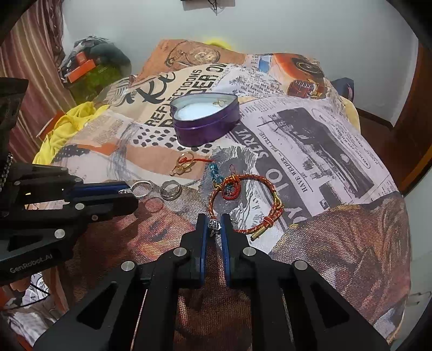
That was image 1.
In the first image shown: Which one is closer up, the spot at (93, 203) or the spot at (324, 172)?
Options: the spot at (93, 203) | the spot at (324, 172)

the spot at (93, 203)

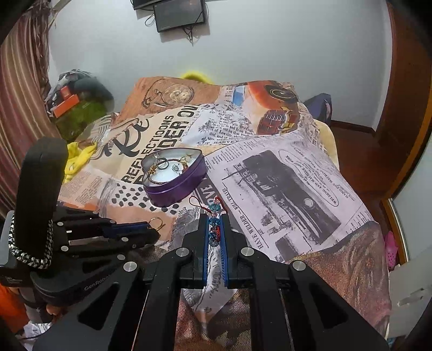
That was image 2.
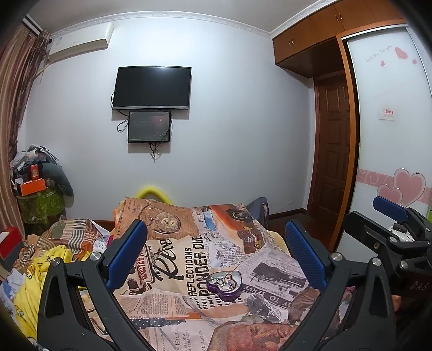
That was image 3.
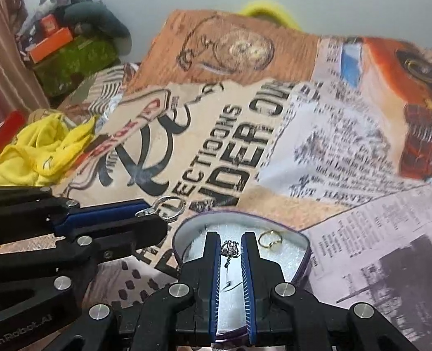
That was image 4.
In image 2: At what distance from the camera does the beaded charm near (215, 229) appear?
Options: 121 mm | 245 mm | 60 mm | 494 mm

121 mm

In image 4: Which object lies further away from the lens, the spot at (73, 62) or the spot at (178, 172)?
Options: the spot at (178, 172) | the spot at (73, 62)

the spot at (73, 62)

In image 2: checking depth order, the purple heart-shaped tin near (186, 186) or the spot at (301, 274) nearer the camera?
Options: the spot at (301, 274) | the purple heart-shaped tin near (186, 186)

the spot at (301, 274)

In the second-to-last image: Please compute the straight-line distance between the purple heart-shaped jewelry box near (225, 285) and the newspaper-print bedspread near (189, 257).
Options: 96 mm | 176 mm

176 mm

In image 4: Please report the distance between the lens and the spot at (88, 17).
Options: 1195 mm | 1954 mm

1195 mm

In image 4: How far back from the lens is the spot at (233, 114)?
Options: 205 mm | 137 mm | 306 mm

306 mm

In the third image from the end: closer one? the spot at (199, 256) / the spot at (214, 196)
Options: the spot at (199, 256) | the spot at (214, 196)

the spot at (199, 256)

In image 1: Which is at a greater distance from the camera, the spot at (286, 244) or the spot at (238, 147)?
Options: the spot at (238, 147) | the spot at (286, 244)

the spot at (238, 147)

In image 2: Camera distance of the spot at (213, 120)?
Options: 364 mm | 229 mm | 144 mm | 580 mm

364 mm

